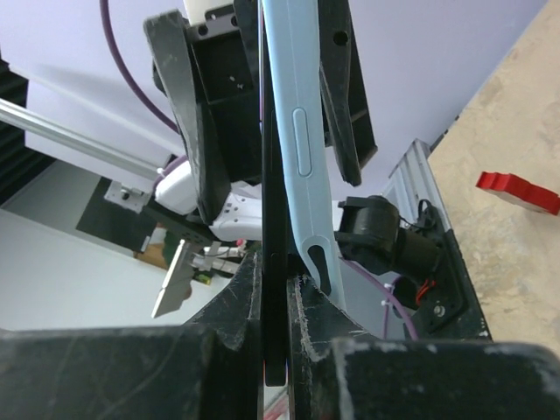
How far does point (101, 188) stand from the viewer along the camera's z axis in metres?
1.218

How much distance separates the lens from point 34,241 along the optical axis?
9.523 ft

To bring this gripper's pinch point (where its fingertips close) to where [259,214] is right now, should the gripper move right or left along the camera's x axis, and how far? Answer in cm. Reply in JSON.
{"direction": "left", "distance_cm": 2.7}

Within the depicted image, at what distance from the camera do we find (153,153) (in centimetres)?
96.5

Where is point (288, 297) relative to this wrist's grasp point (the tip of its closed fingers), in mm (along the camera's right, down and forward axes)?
(4, -5, -49)

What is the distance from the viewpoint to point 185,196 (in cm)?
50.9

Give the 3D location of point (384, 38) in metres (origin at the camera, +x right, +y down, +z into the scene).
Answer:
(0.175, -0.287, 0.636)

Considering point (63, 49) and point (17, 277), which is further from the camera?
point (17, 277)

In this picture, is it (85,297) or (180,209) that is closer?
(180,209)

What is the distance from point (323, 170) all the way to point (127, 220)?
1252 millimetres

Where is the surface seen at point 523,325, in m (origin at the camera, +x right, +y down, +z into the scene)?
(0.237, 0.112, 0.364)

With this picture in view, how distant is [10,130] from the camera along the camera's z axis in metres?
2.968

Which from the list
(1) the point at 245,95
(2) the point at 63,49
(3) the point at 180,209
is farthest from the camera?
(2) the point at 63,49

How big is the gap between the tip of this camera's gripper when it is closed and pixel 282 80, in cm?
8.1

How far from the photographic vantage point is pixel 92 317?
2.682 m

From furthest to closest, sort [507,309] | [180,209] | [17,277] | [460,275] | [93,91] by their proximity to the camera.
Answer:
1. [17,277]
2. [93,91]
3. [180,209]
4. [460,275]
5. [507,309]

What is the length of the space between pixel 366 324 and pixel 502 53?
0.503 metres

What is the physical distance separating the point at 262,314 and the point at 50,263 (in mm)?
3273

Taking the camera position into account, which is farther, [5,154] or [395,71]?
[5,154]

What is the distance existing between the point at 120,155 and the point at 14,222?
9.034ft

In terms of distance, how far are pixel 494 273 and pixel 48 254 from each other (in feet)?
10.454

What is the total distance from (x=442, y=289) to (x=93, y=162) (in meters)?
0.964

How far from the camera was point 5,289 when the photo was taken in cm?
258.6

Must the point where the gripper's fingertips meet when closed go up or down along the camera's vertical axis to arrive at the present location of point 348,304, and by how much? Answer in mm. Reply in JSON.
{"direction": "down", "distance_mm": 158}

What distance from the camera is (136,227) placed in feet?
4.115

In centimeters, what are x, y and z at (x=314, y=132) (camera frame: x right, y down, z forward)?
(0.9, -2.0, 9.8)

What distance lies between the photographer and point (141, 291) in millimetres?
2947
